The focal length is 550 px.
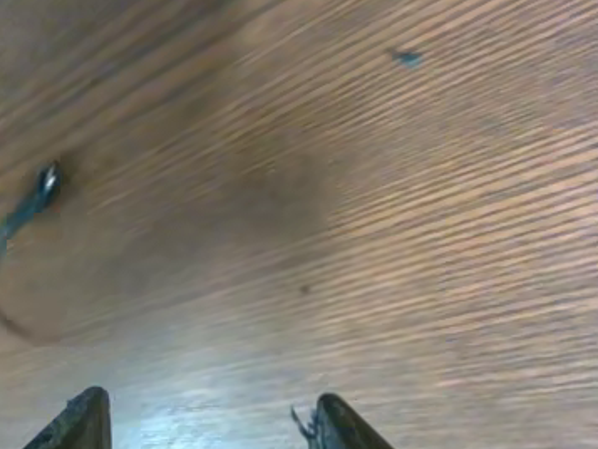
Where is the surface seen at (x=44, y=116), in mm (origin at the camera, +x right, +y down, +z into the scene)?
(-107, -46, 215)

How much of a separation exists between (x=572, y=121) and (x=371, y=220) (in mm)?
55

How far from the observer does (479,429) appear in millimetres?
160

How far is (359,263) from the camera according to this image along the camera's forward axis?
167 millimetres

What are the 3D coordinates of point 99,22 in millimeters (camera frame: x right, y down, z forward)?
(-75, -76, 195)

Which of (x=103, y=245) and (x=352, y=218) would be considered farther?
(x=103, y=245)

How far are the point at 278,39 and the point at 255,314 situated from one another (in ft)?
0.294

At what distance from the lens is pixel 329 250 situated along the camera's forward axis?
171mm

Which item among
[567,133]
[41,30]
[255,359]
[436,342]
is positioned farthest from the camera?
[41,30]

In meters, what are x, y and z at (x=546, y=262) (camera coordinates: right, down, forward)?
(0.061, 0.009, 0.146)

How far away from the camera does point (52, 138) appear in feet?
0.707

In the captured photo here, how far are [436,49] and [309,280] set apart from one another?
3.01 inches

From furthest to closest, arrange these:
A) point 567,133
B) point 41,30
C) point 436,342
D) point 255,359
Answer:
point 41,30, point 255,359, point 436,342, point 567,133

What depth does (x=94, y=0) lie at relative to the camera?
194mm

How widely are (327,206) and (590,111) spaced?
7.0cm

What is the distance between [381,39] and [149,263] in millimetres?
114

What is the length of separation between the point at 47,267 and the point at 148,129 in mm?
86

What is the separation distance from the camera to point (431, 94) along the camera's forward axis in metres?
0.151

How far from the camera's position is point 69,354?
23.2 cm

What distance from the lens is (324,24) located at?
0.160 metres

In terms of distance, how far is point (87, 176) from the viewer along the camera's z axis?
210 millimetres

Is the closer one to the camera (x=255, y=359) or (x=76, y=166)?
(x=255, y=359)
